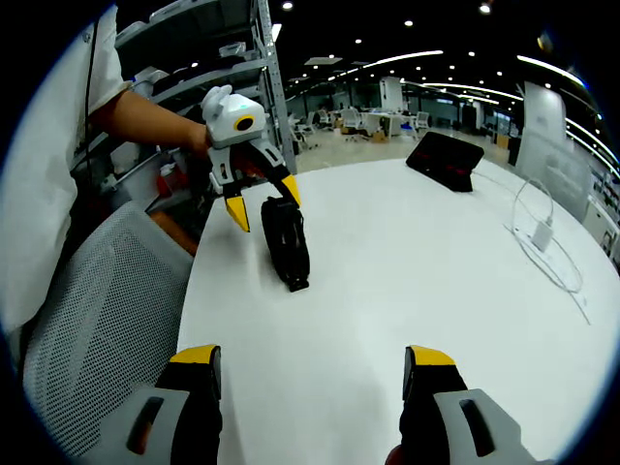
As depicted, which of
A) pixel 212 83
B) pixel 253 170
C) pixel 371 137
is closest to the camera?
pixel 253 170

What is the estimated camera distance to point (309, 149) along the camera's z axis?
3.625 metres

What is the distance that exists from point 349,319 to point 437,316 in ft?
0.317

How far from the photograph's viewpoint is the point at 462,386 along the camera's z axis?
55 mm

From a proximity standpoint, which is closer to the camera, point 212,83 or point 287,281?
point 287,281

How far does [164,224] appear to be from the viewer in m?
0.863

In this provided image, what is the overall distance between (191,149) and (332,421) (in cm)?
39.6

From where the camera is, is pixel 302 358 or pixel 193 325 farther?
pixel 193 325

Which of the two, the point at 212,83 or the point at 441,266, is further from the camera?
the point at 212,83

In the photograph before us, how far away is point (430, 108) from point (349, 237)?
234.26 inches

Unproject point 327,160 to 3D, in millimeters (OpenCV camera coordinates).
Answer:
(237, -1332, 2934)

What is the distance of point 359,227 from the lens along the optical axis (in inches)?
12.64

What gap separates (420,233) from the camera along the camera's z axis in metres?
0.289

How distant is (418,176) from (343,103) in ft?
18.460

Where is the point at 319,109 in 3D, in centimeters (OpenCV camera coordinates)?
(18.1, -366.2, 457.8)

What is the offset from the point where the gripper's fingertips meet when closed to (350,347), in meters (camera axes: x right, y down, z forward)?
(0.031, 0.032, 0.049)

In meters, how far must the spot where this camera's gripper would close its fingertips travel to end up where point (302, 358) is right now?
0.063

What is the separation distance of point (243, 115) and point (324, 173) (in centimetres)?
36.0

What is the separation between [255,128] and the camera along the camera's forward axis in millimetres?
236

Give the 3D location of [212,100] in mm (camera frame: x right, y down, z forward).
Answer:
(-127, -188, 188)

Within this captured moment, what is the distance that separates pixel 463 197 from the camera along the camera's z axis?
1.205 feet

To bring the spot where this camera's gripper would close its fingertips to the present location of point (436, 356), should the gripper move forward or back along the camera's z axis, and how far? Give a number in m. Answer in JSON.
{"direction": "back", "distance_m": 0.042}

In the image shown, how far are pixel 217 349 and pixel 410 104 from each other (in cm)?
614.0

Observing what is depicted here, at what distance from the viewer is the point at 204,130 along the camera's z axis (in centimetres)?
24.6

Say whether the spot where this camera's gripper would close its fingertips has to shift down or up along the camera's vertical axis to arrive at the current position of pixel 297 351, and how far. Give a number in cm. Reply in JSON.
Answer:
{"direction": "down", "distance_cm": 3.7}

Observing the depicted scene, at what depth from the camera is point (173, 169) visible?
0.875m

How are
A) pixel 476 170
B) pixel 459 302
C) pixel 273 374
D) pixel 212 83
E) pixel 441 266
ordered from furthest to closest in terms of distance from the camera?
pixel 212 83 > pixel 476 170 > pixel 441 266 > pixel 459 302 > pixel 273 374
